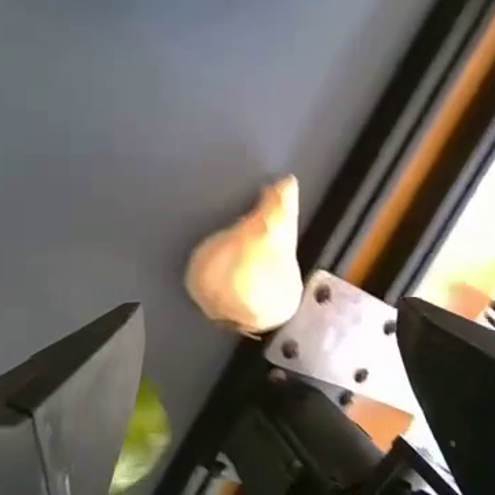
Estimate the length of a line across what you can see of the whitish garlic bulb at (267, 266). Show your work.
Actual span ~ 4.6 cm
Opposite edges: (233, 226), (299, 303)
Span in the image = sqrt((299 - 233)**2 + (303 - 226)**2) = 101 px
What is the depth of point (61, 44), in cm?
16.8
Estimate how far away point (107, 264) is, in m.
0.208
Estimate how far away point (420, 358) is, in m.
0.095
